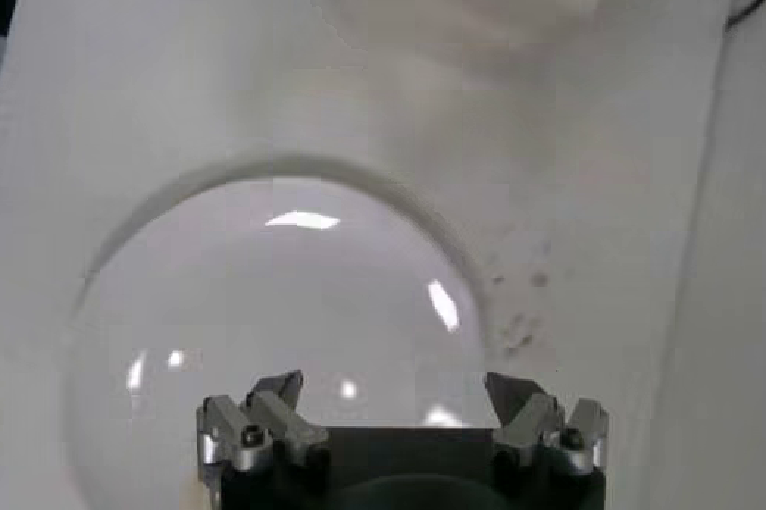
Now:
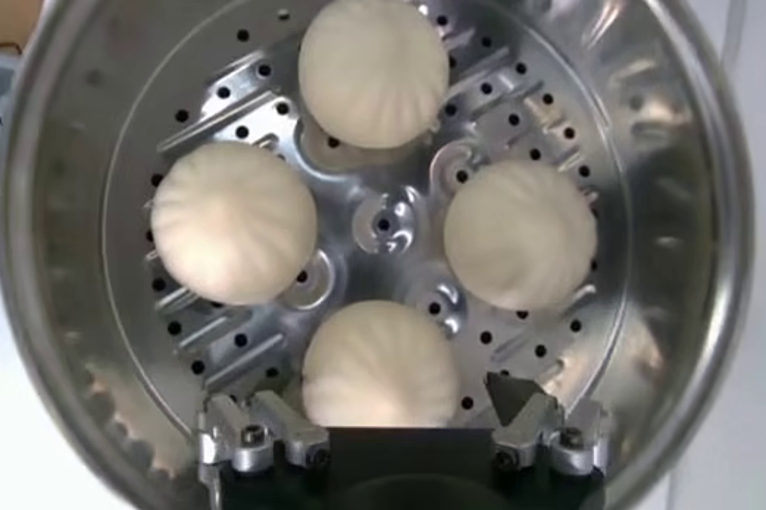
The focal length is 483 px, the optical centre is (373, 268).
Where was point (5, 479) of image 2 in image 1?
[102, 75]
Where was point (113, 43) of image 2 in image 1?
out of view
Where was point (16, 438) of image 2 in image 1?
[112, 35]
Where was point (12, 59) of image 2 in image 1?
out of view
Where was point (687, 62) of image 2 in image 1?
out of view
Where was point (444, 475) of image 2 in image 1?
on the gripper
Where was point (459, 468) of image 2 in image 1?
on the gripper
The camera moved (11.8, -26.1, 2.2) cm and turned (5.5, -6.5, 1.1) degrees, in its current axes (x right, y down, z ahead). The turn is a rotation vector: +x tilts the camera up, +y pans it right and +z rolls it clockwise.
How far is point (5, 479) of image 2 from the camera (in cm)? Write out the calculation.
In image 1: (102, 75)
Lens distortion: small
With the camera's turn undone = (102, 75) rotated by (-5.5, 6.5, -1.1) degrees = (174, 140)
Shift in y = 140 − 479 = -339 px
Pixels from centre = 140 − 268 = -128 px
Depth = (focal length × move down − pixels from centre × move ahead) ÷ shift = (483 × (-26.1) − (-128) × 2.2) ÷ (-339) = (-12606.3 − (-281.6)) ÷ (-339) = -12324.7 ÷ (-339) = 36.4 cm
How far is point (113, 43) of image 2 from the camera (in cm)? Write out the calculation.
In image 1: out of view, so can't triangulate
Depth ≈ 21.1 cm
